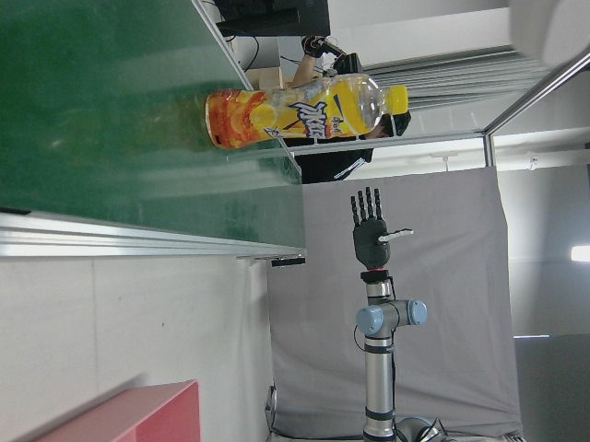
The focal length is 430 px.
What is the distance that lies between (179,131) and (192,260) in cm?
58.9

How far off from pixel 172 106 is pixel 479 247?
1.508 m

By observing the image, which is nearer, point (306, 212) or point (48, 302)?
point (48, 302)

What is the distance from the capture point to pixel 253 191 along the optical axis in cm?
68.6

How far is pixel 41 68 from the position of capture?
20.3cm

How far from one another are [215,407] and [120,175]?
0.873m

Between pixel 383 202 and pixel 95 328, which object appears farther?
pixel 383 202

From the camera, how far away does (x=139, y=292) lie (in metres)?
0.700

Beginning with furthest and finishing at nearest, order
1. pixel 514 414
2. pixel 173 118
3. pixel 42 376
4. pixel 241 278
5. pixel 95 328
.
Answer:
pixel 514 414 → pixel 241 278 → pixel 95 328 → pixel 42 376 → pixel 173 118

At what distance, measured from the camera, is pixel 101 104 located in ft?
0.834

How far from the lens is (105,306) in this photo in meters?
0.603

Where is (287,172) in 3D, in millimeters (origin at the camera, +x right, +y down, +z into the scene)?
(-24, -126, 1117)

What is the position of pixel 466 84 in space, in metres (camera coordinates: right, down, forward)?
(1.120, -0.900, 2.806)

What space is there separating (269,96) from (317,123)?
6.0cm

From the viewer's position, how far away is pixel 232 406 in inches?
44.94

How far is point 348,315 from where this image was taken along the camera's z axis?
1.653 metres

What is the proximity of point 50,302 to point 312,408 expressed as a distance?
4.462 feet

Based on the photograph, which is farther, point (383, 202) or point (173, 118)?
point (383, 202)

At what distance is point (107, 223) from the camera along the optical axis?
25.5 cm

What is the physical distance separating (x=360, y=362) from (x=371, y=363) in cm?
47.4

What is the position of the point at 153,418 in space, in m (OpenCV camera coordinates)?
(-0.215, 0.299, 0.639)

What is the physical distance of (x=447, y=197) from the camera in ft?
5.420

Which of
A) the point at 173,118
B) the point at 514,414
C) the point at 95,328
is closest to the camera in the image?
the point at 173,118
